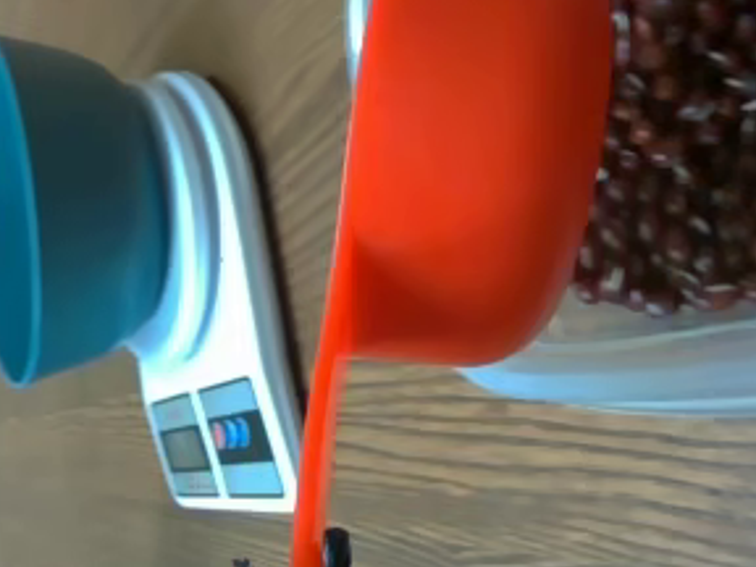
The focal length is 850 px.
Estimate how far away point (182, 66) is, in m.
0.458
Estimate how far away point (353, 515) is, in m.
0.353
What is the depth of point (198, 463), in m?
0.446
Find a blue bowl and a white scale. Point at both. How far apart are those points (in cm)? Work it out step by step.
Blue bowl: at (64, 192), depth ≈ 34.0 cm
White scale: at (221, 400), depth ≈ 40.4 cm
Gap in the image plane ≈ 10.5 cm
Depth gap = 40.4 − 34.0 = 6.4 cm
Total distance = √(gap in the image plane² + depth gap²) = √(10.5² + 6.4²) = 12.3 cm
